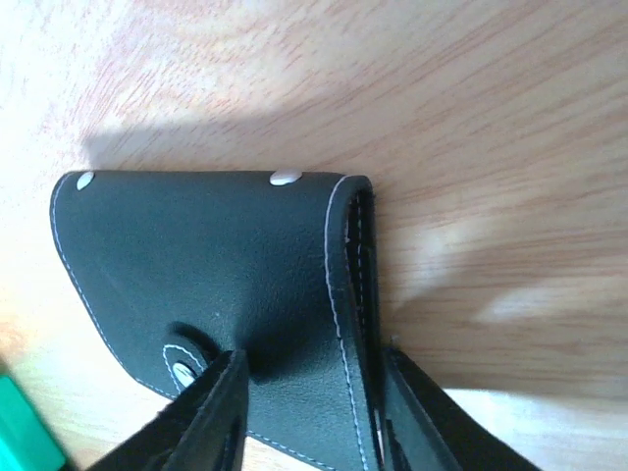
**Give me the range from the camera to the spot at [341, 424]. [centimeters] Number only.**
8.8

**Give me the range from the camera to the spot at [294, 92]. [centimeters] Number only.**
8.1

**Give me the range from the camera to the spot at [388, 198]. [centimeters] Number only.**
7.9

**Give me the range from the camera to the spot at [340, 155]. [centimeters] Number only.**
8.1

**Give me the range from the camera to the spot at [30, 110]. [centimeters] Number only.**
14.1

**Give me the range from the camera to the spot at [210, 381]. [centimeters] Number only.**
7.4

